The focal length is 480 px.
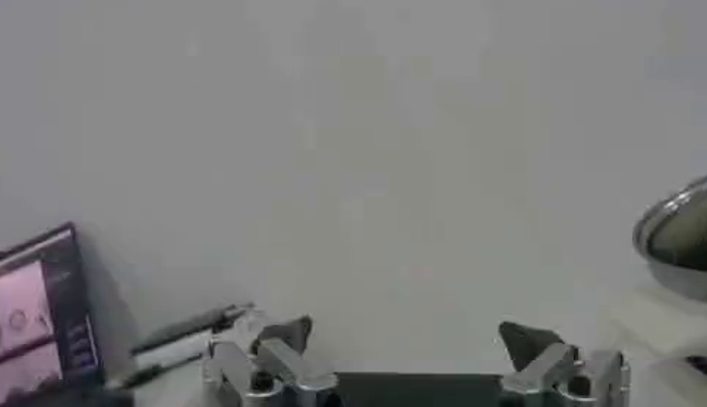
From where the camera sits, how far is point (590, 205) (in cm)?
61.0

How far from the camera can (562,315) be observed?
25.20 inches

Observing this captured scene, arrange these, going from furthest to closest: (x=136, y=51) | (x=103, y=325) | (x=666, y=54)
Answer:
(x=103, y=325), (x=136, y=51), (x=666, y=54)

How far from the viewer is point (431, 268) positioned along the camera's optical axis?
2.222ft

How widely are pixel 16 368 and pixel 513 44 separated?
0.882 m

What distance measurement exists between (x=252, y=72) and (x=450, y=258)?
384 mm

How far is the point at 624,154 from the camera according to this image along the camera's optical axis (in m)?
0.587

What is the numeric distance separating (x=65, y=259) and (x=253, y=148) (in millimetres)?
356

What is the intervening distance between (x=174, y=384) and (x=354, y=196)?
330 mm

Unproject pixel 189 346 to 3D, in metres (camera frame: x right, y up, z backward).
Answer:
(-0.227, -0.199, -0.684)

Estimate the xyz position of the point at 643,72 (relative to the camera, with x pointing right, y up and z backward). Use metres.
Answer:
(0.352, 0.159, -0.563)

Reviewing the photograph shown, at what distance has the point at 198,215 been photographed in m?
0.752

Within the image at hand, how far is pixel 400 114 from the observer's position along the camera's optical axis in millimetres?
654

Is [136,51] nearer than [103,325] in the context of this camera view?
Yes

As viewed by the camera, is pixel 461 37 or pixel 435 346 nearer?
pixel 461 37

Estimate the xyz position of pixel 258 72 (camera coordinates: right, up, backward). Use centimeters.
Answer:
(-13.4, 18.6, -69.6)

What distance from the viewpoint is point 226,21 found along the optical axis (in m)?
0.695

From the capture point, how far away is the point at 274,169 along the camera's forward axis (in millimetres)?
712

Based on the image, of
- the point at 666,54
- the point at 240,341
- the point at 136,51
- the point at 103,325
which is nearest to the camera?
the point at 666,54

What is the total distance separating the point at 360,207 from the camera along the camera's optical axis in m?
0.689

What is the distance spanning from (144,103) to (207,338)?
362 mm

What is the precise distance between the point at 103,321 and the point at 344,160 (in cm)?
48.6

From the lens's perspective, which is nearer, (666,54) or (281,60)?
(666,54)
